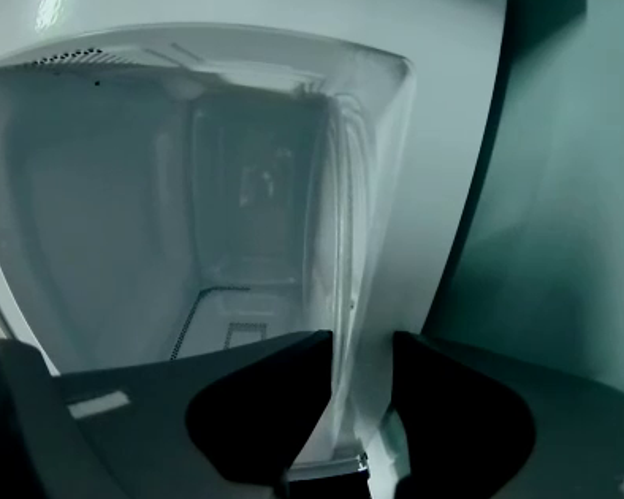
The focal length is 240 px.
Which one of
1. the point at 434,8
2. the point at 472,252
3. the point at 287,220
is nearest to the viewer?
the point at 434,8

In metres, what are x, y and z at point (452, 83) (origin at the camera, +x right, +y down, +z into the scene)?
(0.046, -0.057, 0.060)

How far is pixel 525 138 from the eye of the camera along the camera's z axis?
5.7 centimetres

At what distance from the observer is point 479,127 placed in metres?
0.065

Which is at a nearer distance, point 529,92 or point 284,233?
point 529,92

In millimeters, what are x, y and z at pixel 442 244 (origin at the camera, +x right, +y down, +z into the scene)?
(50, -1, 83)

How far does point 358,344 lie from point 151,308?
0.721 ft

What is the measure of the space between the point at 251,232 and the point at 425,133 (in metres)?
0.332

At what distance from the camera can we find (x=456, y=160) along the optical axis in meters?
0.071

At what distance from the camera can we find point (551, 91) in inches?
1.64

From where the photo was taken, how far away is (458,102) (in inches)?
2.46

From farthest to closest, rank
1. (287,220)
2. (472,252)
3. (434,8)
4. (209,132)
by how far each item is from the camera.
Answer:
(287,220)
(209,132)
(472,252)
(434,8)

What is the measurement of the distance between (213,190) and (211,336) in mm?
201

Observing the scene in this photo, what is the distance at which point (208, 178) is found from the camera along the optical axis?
0.321 meters

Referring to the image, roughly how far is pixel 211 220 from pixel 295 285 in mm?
170

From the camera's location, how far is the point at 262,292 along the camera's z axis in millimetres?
413

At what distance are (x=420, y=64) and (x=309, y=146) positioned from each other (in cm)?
27.1

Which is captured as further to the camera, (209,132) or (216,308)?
(216,308)

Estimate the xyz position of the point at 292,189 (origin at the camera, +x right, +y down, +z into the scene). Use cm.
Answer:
(-3.0, -8.7, 34.4)

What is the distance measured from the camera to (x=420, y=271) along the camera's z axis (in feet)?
0.290

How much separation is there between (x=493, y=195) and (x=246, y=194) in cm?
32.3

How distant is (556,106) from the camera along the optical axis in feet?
0.136

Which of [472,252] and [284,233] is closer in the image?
[472,252]
